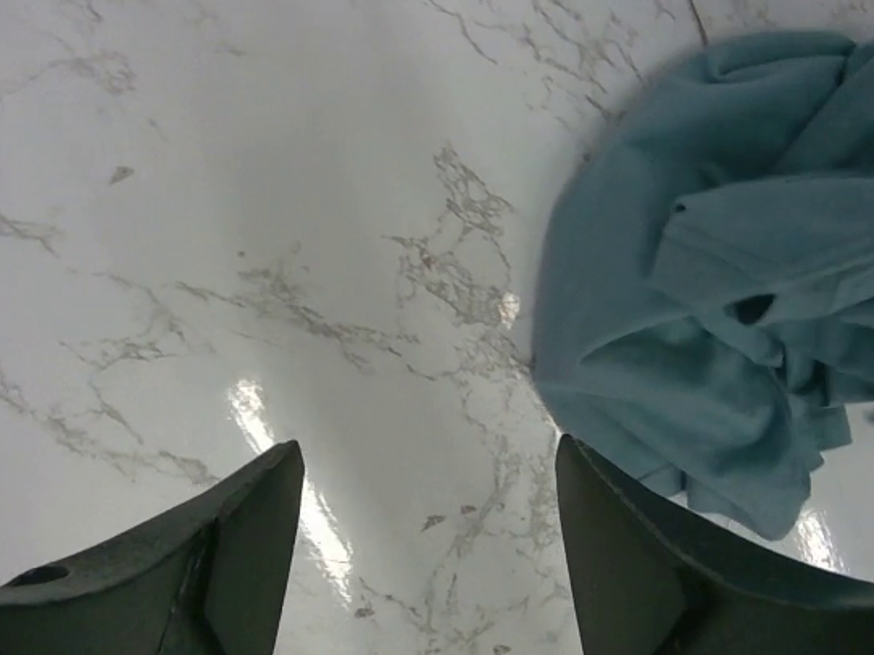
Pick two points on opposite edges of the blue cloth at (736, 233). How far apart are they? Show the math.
Physical size ≈ 25.7 cm
Endpoints: (736, 39), (736, 520)
Size in pixels = 520 − 39 = 481 px
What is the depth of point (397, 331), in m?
0.322
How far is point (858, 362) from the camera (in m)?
0.320
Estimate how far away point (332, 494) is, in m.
0.329
